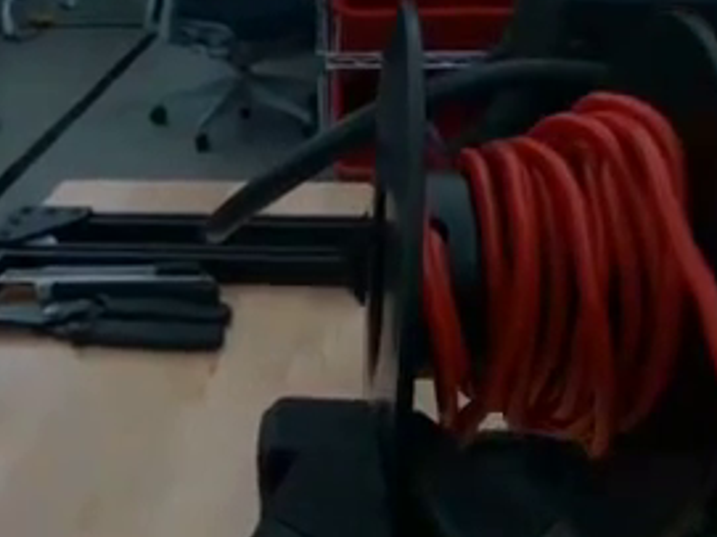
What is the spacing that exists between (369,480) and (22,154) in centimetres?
317.2

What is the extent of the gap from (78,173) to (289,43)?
33.12 inches

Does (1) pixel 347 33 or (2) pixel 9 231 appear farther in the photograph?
(1) pixel 347 33

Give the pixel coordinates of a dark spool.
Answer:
(713, 117)

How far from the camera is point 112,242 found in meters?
0.621

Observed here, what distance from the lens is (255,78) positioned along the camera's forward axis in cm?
322.6

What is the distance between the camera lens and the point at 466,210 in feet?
0.386

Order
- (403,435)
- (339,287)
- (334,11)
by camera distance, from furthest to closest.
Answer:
(334,11)
(339,287)
(403,435)

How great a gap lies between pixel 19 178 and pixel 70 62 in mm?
1453

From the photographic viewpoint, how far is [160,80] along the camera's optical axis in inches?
148.30

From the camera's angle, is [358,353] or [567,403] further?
[358,353]

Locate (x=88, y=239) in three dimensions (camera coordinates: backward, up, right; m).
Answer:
(-0.620, 0.021, -0.199)

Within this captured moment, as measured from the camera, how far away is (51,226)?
24.76 inches

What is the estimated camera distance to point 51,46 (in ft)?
14.307

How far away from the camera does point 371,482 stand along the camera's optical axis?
8.1 centimetres

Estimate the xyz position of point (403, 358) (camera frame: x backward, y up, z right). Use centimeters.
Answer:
(-9.4, -1.0, 0.5)

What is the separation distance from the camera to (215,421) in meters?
0.457

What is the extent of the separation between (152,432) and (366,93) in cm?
160.8
